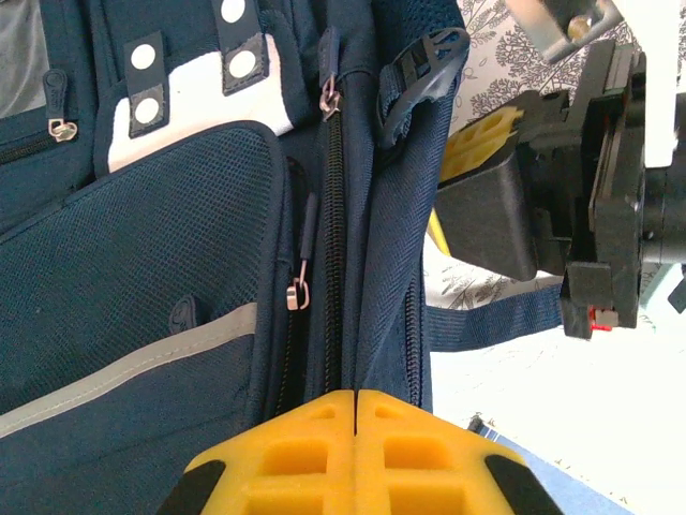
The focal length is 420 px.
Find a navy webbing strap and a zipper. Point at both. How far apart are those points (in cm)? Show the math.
Navy webbing strap: at (508, 319), depth: about 25.6 cm
Zipper: at (60, 131), depth: about 23.4 cm
Difference in the image plane: about 28.3 cm
Depth difference = 25.6 - 23.4 = 2.2 cm
Straight-line distance = sqrt(difference in the image plane^2 + depth difference^2) = sqrt(28.3^2 + 2.2^2) = 28.4 cm
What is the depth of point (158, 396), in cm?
15.5
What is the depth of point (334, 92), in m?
0.150
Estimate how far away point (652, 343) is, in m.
0.248
